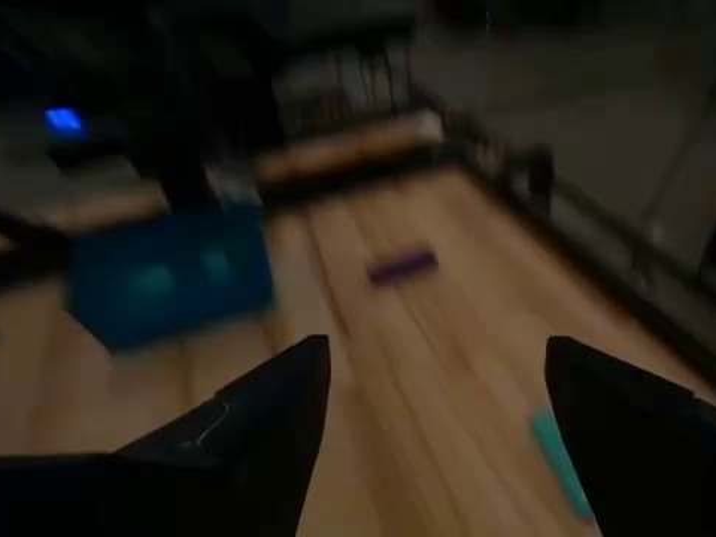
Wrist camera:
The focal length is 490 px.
<question>Depth estimate for the point at [218, 166], please. Say it as you would aloud.</question>
<answer>Sixty-seven centimetres</answer>
<question>Depth estimate for the point at [685, 345], please. Say it as you would aloud.</question>
<answer>Thirty-eight centimetres</answer>
<question>Depth estimate for the point at [592, 115], please. Say it as you would aloud.</question>
<answer>Two hundred sixty-six centimetres</answer>
<question>Depth estimate for the point at [715, 120], please. Say it as you would aloud.</question>
<answer>Two hundred forty-three centimetres</answer>
